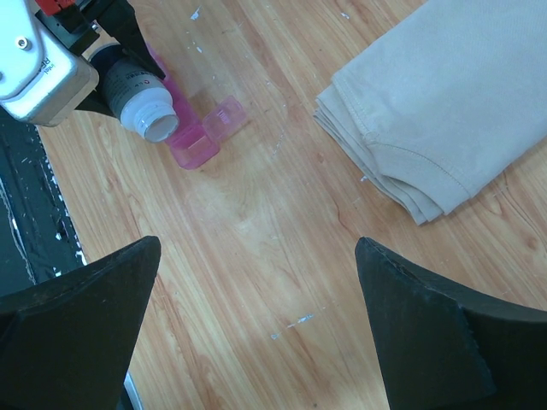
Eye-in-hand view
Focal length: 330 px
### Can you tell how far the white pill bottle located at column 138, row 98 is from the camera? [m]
0.272 meters

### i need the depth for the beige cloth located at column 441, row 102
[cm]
26.3 centimeters

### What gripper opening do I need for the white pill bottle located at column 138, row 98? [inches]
1.8 inches

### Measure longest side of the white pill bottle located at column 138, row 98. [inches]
3.6 inches

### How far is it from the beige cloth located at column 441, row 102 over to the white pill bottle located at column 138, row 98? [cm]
24.6 centimeters

